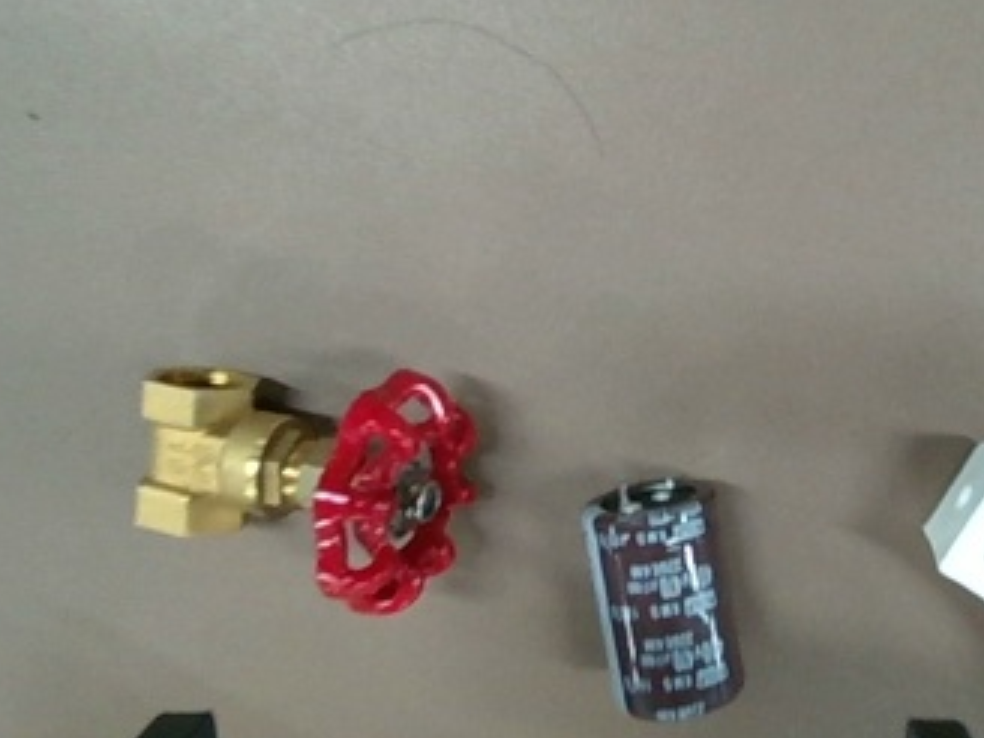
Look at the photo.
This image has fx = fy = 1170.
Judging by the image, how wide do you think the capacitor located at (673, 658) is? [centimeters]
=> about 2.7 centimeters
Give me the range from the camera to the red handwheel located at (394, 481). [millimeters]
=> about 236 millimeters
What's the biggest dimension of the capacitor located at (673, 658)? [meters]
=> about 0.050 meters
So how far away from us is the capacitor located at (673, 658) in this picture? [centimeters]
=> about 24.6 centimeters
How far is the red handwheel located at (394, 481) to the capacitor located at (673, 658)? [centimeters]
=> about 7.0 centimeters
